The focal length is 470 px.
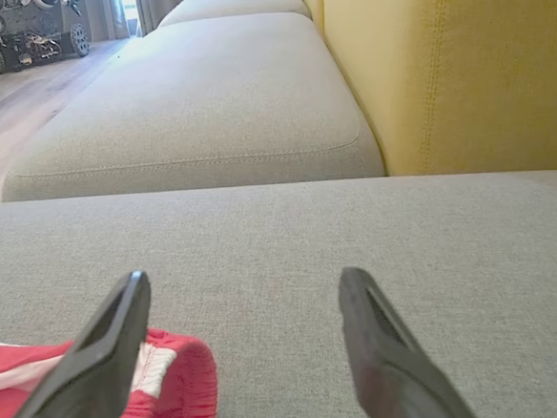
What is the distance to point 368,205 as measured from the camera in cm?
40.6

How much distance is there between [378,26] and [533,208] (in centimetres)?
42.7

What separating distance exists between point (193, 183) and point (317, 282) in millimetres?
367

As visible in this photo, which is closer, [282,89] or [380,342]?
[380,342]

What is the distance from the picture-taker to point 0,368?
0.22 m

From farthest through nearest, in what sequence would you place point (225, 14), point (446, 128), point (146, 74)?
point (225, 14) → point (146, 74) → point (446, 128)

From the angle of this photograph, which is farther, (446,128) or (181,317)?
(446,128)

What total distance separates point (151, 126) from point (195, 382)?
1.824 ft

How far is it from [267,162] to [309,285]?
35.0cm

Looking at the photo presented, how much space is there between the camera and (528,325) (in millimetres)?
271

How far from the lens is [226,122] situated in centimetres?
68.5

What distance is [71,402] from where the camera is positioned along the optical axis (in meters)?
0.07

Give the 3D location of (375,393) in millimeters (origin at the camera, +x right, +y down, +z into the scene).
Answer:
(17, 33, 83)

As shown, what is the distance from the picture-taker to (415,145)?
2.006 feet

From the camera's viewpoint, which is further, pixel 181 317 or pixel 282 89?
pixel 282 89

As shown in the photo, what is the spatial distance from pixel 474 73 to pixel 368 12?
29.5 cm

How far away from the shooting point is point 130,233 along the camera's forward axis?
388 mm

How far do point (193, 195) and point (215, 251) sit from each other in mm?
137

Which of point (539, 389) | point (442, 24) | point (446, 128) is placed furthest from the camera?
point (446, 128)

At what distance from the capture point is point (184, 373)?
19.6 centimetres

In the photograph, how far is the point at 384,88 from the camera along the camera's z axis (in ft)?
2.19

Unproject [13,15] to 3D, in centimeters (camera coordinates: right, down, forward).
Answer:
(-174.3, -127.7, 302.8)

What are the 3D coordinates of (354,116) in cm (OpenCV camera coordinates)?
(11.1, -13.5, 72.2)
